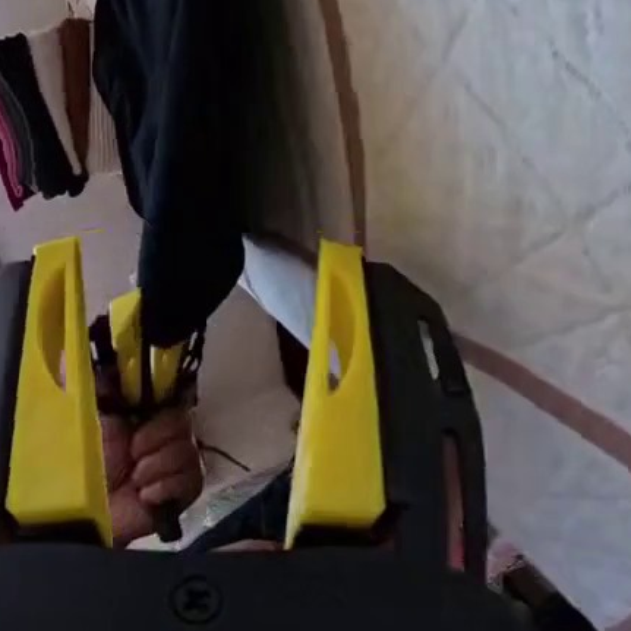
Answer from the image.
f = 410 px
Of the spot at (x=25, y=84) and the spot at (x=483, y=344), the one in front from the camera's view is the spot at (x=483, y=344).
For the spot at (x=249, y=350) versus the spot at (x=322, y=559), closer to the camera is the spot at (x=322, y=559).
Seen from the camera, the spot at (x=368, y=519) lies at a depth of 0.065 m.
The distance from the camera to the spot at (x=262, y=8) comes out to 0.155 m.
